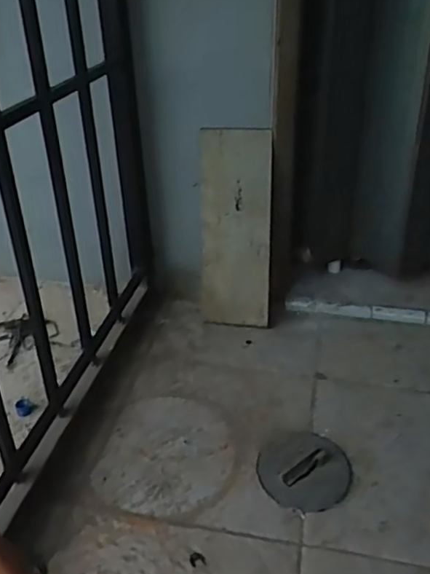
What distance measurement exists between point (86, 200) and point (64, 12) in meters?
0.278

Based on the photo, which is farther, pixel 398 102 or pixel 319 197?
pixel 319 197

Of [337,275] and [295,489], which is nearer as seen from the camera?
[295,489]

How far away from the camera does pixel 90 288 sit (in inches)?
45.20

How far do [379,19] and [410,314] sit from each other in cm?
51.6

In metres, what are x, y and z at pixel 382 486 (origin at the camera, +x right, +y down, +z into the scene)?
(0.222, 0.263, 0.765)

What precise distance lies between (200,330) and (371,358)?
12.16 inches

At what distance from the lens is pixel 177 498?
2.508ft

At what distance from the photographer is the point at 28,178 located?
2.479 feet

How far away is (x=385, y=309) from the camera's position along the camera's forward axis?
1042mm

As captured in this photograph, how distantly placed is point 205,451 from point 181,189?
443 millimetres

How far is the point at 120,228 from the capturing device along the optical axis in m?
1.025

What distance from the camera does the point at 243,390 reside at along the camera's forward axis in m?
0.934

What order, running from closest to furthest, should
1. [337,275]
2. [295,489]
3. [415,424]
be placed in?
1. [295,489]
2. [415,424]
3. [337,275]

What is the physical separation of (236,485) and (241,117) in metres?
0.555

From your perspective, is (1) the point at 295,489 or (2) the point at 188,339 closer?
(1) the point at 295,489

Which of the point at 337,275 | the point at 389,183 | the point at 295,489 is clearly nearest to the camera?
the point at 295,489

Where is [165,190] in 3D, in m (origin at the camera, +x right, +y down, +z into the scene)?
(-0.090, -0.175, 1.003)

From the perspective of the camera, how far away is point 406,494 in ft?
2.489

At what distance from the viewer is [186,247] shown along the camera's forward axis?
1.038 meters

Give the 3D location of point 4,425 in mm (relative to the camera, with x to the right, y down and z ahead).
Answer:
(-255, 165, 696)

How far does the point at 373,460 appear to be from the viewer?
801 millimetres

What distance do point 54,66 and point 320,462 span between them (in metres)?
0.663
